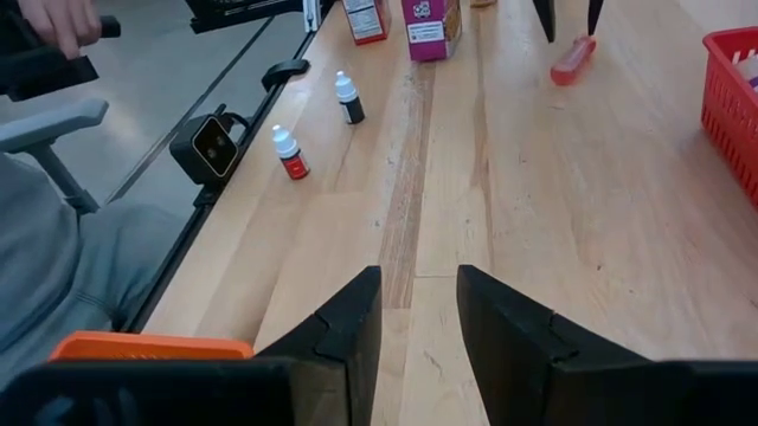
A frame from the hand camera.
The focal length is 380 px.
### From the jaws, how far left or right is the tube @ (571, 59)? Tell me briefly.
That's 15.4 cm right.

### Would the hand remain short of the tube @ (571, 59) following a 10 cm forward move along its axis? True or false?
True

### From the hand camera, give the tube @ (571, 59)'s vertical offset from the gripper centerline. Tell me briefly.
Shift 6.6 cm up to line up.

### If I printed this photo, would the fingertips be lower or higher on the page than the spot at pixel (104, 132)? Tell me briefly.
The fingertips are lower in the photo.

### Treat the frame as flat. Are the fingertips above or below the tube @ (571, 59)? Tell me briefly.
The fingertips appear below the tube @ (571, 59) in the frame.

